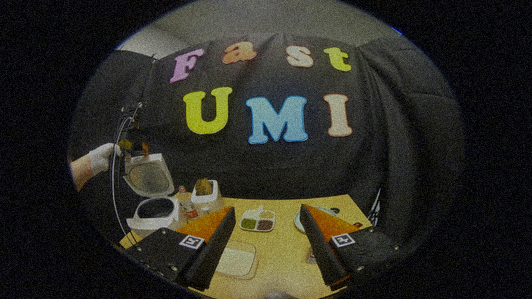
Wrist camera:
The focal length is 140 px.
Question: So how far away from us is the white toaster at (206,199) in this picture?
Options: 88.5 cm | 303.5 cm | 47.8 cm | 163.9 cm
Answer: 47.8 cm

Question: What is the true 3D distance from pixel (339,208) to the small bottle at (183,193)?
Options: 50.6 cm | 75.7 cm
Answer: 75.7 cm

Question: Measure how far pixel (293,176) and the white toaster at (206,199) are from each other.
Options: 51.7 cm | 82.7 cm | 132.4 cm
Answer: 51.7 cm

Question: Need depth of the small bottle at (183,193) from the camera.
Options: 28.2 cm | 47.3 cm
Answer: 47.3 cm

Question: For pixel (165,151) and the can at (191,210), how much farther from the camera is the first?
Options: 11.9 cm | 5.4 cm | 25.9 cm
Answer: 25.9 cm

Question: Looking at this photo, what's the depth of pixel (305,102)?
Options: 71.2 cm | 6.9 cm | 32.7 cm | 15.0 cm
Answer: 71.2 cm

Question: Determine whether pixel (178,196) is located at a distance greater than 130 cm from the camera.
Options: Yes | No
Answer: No

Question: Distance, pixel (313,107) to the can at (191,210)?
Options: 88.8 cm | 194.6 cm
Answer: 88.8 cm

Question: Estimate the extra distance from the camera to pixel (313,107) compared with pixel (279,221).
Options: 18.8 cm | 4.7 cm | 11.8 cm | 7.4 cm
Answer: 18.8 cm

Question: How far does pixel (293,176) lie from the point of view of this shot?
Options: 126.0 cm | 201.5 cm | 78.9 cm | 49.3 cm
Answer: 78.9 cm

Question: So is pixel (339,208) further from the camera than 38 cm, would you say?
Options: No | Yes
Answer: Yes

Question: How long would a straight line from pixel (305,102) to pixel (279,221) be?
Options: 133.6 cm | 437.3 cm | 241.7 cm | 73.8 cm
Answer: 73.8 cm

